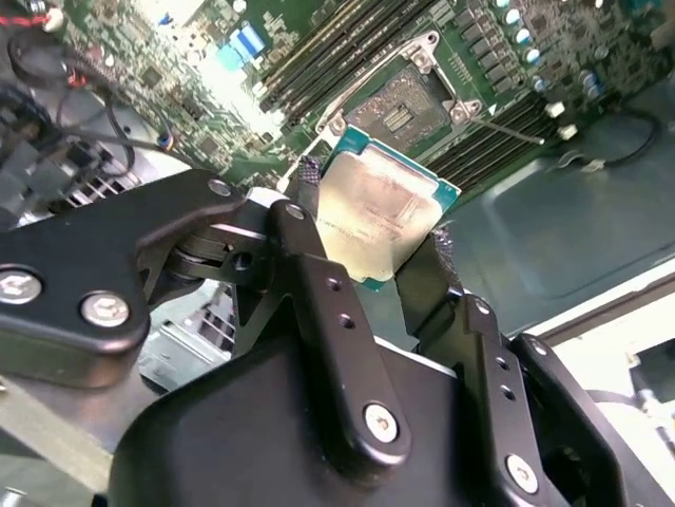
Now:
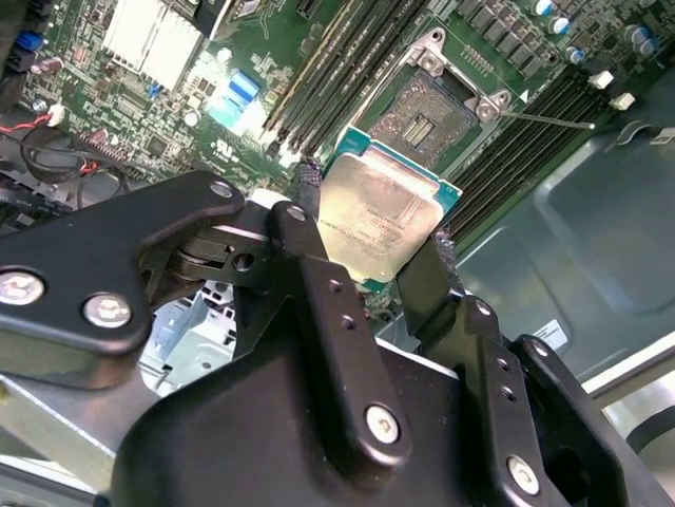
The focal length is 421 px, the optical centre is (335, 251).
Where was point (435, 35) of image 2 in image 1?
[430, 37]
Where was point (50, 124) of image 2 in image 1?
[46, 27]
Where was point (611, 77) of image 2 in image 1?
[562, 109]
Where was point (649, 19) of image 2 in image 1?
[599, 69]
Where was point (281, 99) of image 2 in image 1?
[283, 61]
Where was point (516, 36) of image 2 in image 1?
[496, 55]
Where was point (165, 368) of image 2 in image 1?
hidden
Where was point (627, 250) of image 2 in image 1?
[549, 250]
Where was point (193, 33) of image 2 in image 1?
out of view
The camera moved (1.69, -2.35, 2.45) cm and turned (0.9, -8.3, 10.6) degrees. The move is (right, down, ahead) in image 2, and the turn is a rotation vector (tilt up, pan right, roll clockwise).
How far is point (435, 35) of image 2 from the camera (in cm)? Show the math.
Match in image 1: (430, 37)
Lens distortion: small
With the camera's turn undone = (430, 37) rotated by (-0.9, 8.3, -10.6) degrees = (453, 18)
Disparity in x = 453 - 435 = 18 px
Pixels from centre = 453 - 335 = 118 px
Depth = (focal length * move right - pixels from centre * move ahead) / disparity = (421 * 1.69 - 118 * 2.45) / 18 = (711.49 - 289.1) / 18 = 422.39 / 18 = 23.5 cm
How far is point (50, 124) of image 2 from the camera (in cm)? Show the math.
Match in image 1: (46, 27)
Lens distortion: small
With the camera's turn undone = (46, 27) rotated by (-0.9, 8.3, -10.6) degrees = (98, 100)
Disparity in x = 98 - 50 = 48 px
Pixels from centre = 98 - 335 = -237 px
Depth = (focal length * move right - pixels from centre * move ahead) / disparity = (421 * 1.69 - (-237) * 2.45) / 48 = (711.49 - (-580.65)) / 48 = 1292.14 / 48 = 26.9 cm
